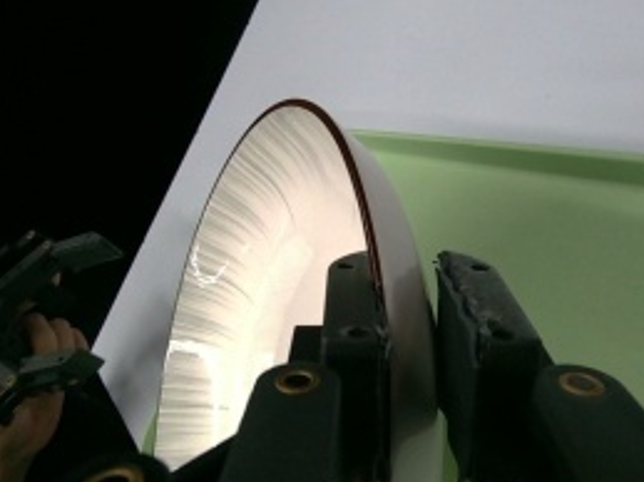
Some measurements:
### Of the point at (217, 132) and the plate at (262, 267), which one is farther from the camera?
the point at (217, 132)

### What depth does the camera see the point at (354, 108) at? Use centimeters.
approx. 34.8 cm

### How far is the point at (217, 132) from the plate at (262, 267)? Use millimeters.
approx. 337 mm

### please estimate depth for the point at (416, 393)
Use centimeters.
approx. 8.0 cm

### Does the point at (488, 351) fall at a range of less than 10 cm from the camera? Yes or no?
yes

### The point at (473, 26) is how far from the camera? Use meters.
approx. 0.285 m

